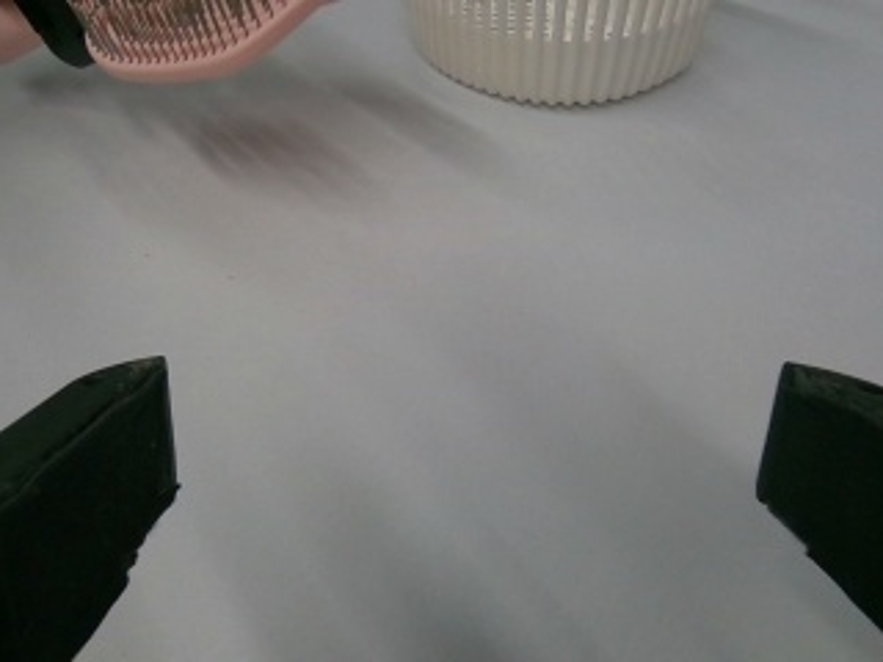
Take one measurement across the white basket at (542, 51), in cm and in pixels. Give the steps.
Actual size ≈ 12.4 cm
Opposite edges: (420, 52), (693, 52)
Size in pixels = 693 - 420 = 273 px
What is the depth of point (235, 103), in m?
0.29
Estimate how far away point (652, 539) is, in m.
0.14
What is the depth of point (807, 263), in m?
0.20
